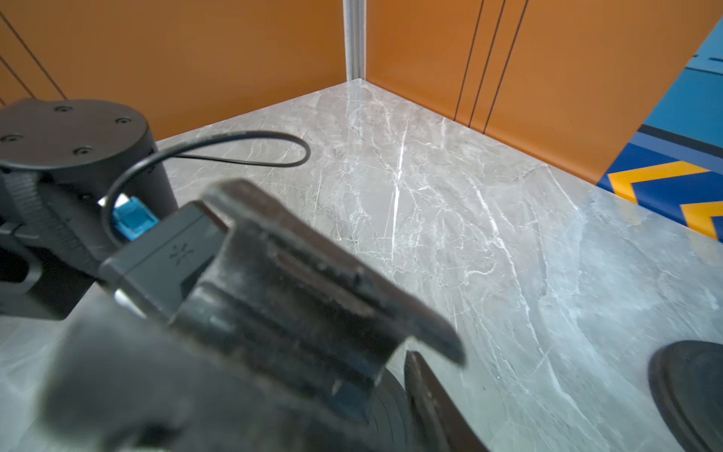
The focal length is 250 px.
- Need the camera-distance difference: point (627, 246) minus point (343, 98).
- Looks like -12.6 in.
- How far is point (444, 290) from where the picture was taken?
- The camera is 10.7 in from point (444, 290).
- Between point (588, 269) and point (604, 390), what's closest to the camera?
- Looks like point (604, 390).
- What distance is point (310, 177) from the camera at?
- It's 16.3 in away.
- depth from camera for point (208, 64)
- 21.1 in.
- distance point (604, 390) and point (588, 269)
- Around 4.8 in.
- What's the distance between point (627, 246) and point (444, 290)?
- About 9.2 in.
